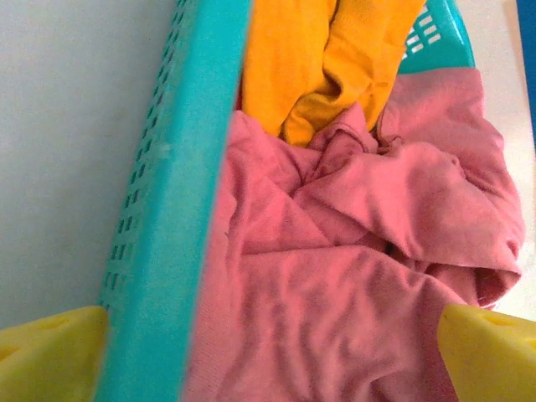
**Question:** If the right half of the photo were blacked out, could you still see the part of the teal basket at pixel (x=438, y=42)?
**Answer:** no

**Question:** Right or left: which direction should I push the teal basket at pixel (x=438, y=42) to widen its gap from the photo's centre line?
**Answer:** right

